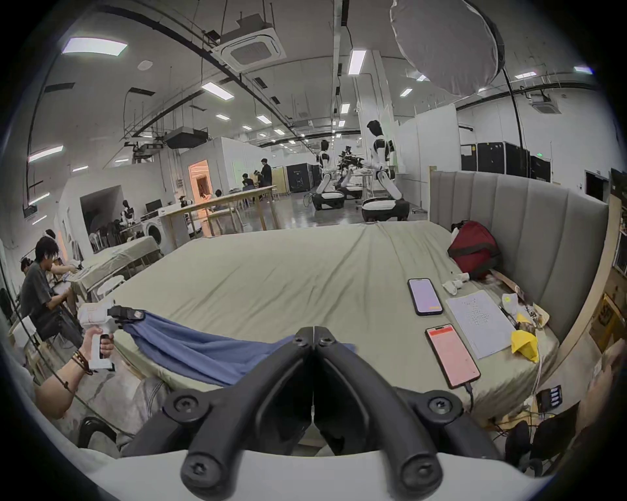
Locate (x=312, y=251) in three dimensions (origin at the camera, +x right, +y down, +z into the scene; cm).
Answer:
(-0.8, 0.6, 87.9)

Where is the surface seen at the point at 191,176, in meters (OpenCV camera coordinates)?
(-5.212, -3.149, 6.393)

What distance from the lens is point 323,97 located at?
648.1 centimetres

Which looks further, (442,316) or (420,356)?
(442,316)

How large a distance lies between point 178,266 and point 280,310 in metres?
0.844

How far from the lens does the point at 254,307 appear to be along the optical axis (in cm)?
53.3

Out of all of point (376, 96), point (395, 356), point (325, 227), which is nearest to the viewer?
point (395, 356)

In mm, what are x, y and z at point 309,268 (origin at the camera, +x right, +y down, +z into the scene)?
(-15, 72, 721)

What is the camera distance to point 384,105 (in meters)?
4.379

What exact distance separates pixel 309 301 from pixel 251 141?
9.121 metres

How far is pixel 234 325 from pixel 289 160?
8.418 m

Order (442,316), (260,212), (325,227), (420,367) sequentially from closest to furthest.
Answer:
(420,367) → (442,316) → (325,227) → (260,212)

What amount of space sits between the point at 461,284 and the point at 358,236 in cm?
60.9

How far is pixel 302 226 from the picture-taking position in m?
3.164

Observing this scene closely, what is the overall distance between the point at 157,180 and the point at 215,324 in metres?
8.524

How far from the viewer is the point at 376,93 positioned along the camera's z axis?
13.969 ft

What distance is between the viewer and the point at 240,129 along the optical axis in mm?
7002

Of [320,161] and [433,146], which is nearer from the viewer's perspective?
[433,146]

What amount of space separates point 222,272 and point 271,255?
0.257 metres

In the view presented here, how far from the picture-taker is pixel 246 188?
6.064 meters

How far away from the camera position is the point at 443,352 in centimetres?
28.8

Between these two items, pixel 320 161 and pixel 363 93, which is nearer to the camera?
pixel 320 161

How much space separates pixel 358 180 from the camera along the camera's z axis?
16.141ft
